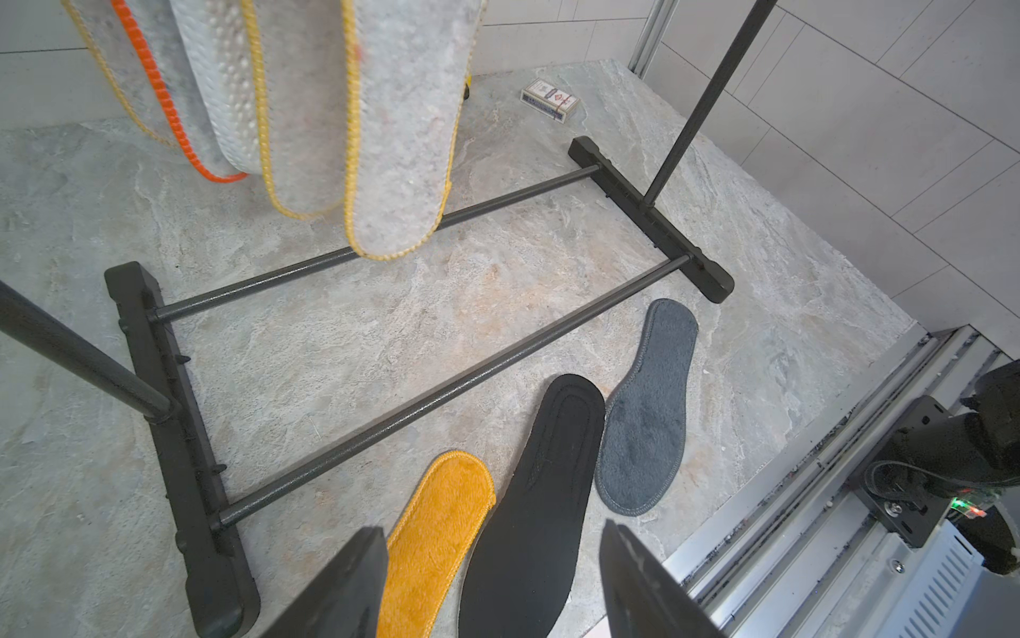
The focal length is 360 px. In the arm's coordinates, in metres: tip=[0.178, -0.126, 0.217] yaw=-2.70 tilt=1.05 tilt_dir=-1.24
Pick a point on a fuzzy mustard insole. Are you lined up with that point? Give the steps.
Fuzzy mustard insole: at (433, 535)
Spot straight below the gripper: (446, 563)
Error right in the picture: about -0.012 m
Error up in the picture: about 0.018 m
Picture right, in the arm's axes = (cos(yaw), sin(yaw)) = (cos(-2.70), sin(-2.70)) = (-0.904, -0.427)
Picture up, in the arm's axes = (-sin(yaw), cos(yaw)) = (0.427, -0.904)
Move = error right * picture right + error up * picture up = -0.012 * (-0.904, -0.427) + 0.018 * (0.427, -0.904) = (0.019, -0.011) m
Goal = tip + move = (0.178, -0.126) + (0.019, -0.011) = (0.197, -0.137) m
Distance to move = sqrt(0.019^2 + (-0.011)^2) = 0.022 m
Lined up (within 0.02 m)? 0.022 >= 0.02, so no
